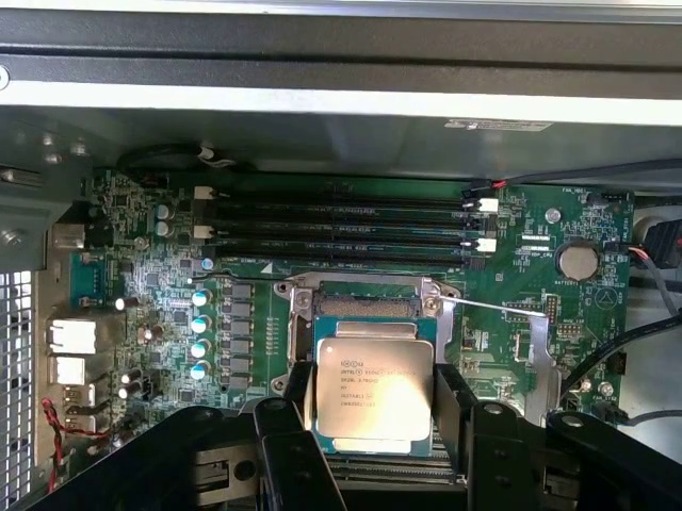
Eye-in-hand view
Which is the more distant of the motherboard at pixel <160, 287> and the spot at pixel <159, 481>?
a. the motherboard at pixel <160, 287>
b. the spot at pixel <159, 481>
a.
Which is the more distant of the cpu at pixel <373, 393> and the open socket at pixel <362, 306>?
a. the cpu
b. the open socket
b.
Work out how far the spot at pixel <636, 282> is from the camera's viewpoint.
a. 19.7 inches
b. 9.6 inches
b.
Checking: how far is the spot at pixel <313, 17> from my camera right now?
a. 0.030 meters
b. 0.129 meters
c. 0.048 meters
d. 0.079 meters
d.
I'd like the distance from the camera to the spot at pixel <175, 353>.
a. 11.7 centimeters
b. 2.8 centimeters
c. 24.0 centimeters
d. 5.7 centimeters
c.
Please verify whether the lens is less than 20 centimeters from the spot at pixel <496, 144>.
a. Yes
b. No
a.
